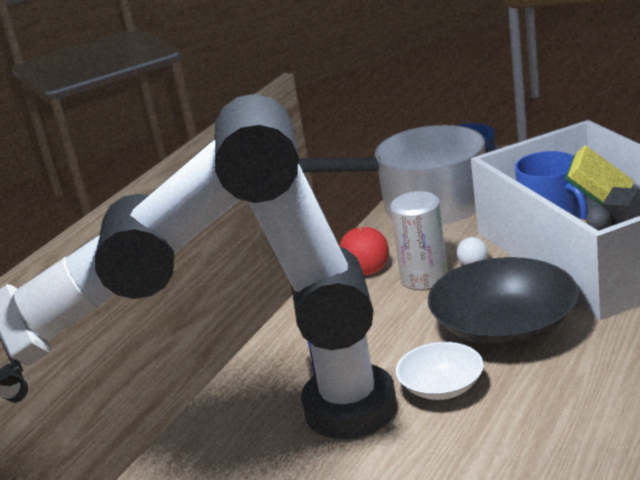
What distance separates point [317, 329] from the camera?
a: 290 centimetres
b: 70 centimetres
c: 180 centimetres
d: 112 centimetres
d
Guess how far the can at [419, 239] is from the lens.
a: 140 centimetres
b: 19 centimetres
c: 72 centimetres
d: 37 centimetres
a
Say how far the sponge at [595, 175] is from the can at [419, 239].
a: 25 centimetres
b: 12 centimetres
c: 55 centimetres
a
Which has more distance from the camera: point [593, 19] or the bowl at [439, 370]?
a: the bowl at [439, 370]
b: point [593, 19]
b
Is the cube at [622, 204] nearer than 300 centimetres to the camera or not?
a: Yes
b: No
a
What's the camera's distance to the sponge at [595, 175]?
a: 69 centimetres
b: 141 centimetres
b
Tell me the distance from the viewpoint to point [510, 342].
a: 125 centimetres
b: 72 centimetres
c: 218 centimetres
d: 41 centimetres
a
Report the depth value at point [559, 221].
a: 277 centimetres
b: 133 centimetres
b
